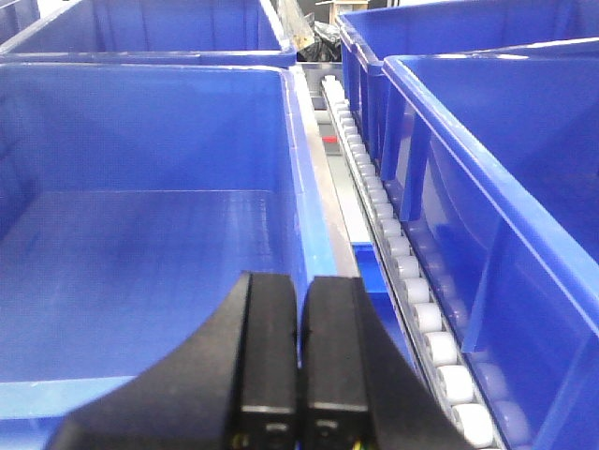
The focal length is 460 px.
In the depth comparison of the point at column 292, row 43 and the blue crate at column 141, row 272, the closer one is the blue crate at column 141, row 272.
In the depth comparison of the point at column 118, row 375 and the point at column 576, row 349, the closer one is the point at column 576, row 349.
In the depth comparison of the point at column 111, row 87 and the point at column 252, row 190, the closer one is the point at column 111, row 87.
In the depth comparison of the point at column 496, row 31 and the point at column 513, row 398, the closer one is the point at column 513, row 398.
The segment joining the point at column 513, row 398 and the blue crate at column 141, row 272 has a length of 34.8 cm.
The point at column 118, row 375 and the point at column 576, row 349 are 32.3 cm apart.
